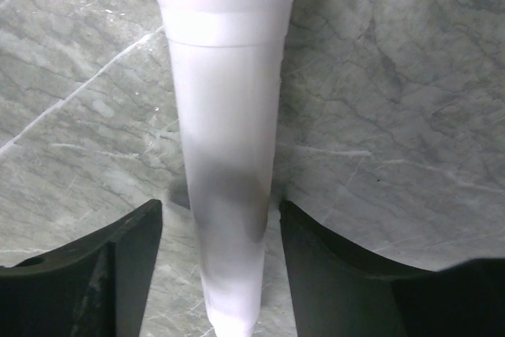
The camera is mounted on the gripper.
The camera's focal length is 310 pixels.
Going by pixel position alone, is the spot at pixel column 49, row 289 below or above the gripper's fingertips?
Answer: Below.
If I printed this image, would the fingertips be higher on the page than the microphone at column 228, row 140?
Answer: No.
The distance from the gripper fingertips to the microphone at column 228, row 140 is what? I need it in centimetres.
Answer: About 5.6 cm.
